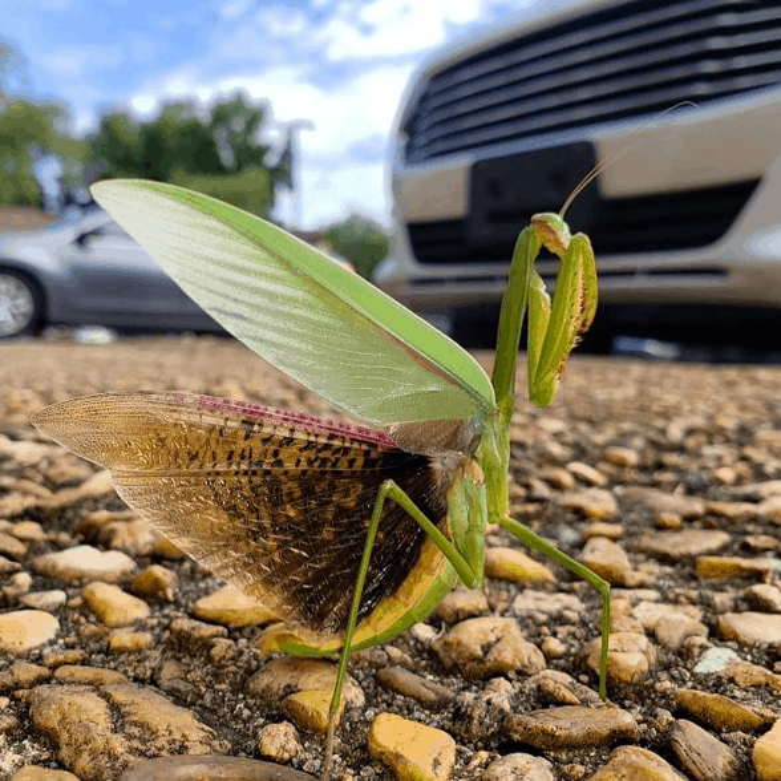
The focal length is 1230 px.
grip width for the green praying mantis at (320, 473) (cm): 7
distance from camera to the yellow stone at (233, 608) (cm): 18
